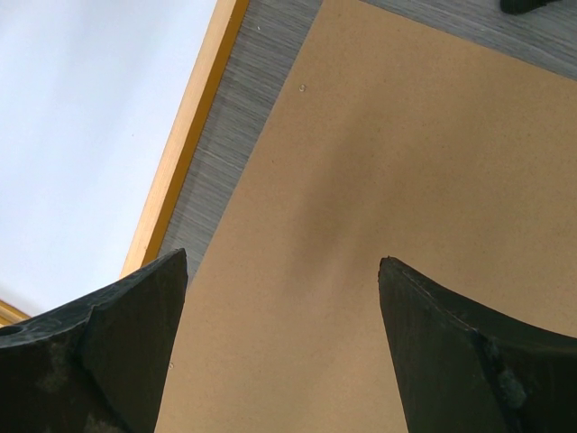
**Question:** How far away from the viewer does the point at (497, 73) sit? I need it in centimeters. Answer in a sentence.
**Answer:** Its depth is about 26.4 cm.

**Question:** Does the point at (398, 161) or the point at (160, 254) sit farther from the camera? Tell me briefly.
**Answer:** Probably the point at (160, 254).

**Question:** I need the actual distance from the point at (398, 161) to the point at (398, 157), not the on-screen one. I need it in centimeters. Answer in a sentence.
**Answer:** It's about 0.3 cm.

**Question:** What's the camera depth reading for the point at (398, 157)? I need it in centimeters. Tell me briefly.
**Answer:** Approximately 27.9 cm.

**Question:** I need the actual distance from the point at (497, 73) to the point at (367, 320), not the on-screen one. I need it in centimeters. Tell me briefly.
**Answer:** Somewhere around 19.4 cm.

**Question:** please estimate depth for the point at (332, 216)
I need it in centimeters. Tell me briefly.
**Answer:** About 28.9 cm.

**Question:** Quick sanity check: the point at (139, 243) more than 15 cm out from the camera? Reply YES or NO.
**Answer:** YES

